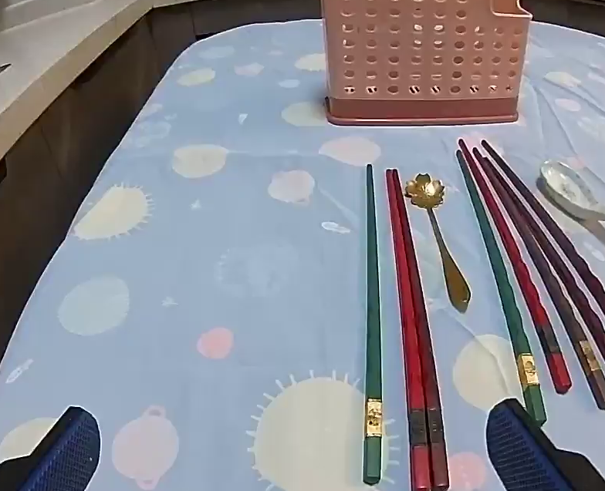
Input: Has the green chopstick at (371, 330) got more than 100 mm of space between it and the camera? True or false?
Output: true
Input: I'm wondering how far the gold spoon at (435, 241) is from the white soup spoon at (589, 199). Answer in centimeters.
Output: approximately 14.0 cm
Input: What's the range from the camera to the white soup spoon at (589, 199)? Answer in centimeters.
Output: approximately 31.4 cm
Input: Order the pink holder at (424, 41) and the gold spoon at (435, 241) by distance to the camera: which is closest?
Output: the gold spoon
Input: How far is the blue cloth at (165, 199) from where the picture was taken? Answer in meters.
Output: approximately 0.350 m
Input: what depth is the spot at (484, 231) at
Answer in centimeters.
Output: approximately 29.5 cm
